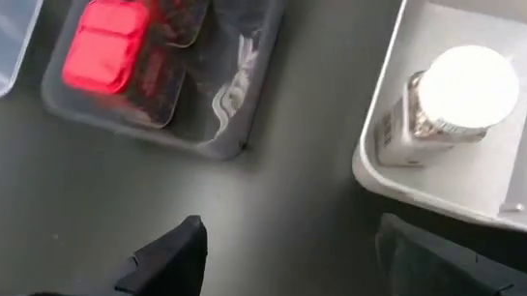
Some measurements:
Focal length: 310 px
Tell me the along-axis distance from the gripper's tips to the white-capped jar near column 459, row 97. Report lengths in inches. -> 2.7 inches
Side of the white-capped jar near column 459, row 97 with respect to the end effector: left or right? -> right
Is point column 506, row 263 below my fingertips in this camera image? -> yes
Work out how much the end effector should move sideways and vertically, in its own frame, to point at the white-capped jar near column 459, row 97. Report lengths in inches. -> right by 3.6 inches, up by 1.6 inches
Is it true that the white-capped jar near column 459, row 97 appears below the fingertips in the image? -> no
